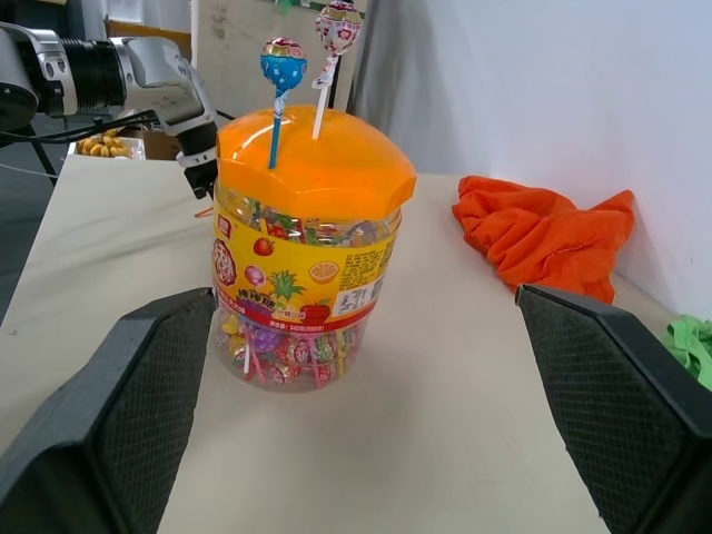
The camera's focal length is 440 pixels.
> what is distance of the surface at x=336, y=356 to the camera
Measure in centimeters.
38.3cm
> Camera-to-surface at x=472, y=138 range? Measure in centimeters.
103.4cm
> Let me know the depth of the surface at x=237, y=65. Measure in centimeters.
106.6cm
> how far away is the surface at x=285, y=471 from the camera in this shot
Measure in centimeters.
32.2cm
> Is it the case that the surface at x=353, y=32 is closer to the camera than the surface at x=330, y=127? True or false?
True
> What depth does the camera see the surface at x=45, y=36 at? Measure in centimeters.
35.0cm
> How far are the surface at x=472, y=138 and the surface at x=285, y=471 from each other? Measure in centimeters.
90.8cm
